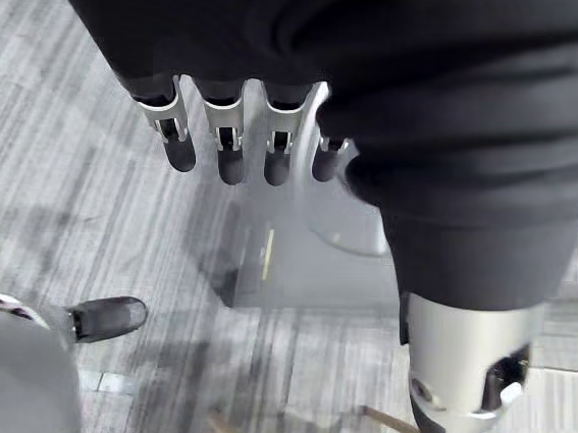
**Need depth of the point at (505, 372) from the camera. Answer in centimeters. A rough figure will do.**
Roughly 10 centimeters.

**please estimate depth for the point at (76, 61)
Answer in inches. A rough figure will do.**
Roughly 24 inches.

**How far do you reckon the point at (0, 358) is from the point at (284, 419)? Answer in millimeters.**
Roughly 552 millimeters.

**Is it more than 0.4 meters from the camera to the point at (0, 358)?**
Nope.

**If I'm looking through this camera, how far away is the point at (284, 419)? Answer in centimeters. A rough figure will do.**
Roughly 61 centimeters.

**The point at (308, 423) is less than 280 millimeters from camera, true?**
Nope.

